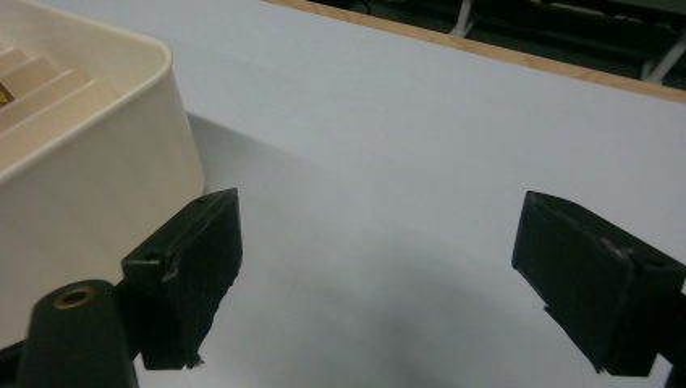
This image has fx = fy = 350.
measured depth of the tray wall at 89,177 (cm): 13.6
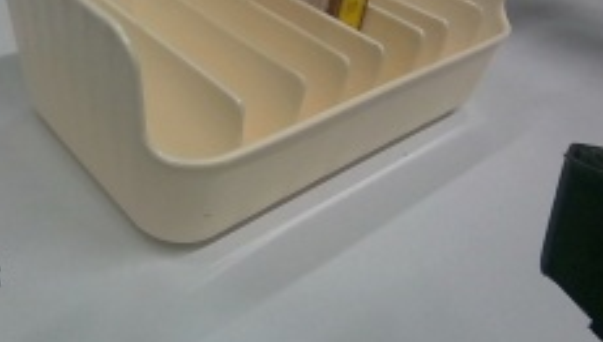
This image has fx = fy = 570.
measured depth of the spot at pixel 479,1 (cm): 31.3
